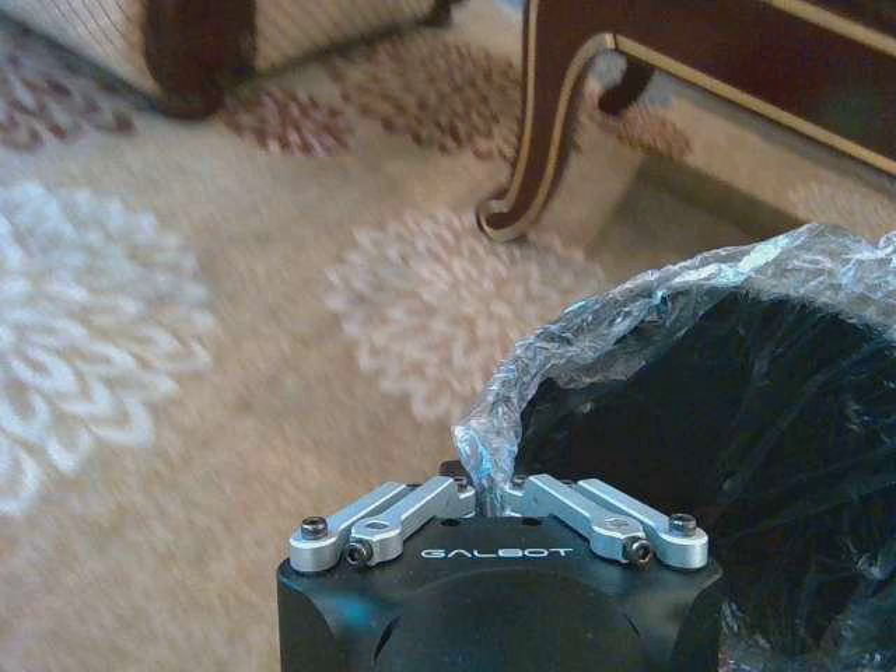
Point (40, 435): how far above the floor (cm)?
Point (40, 435) is 0 cm above the floor.
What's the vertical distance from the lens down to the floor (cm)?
The lens's height over the floor is 48 cm.
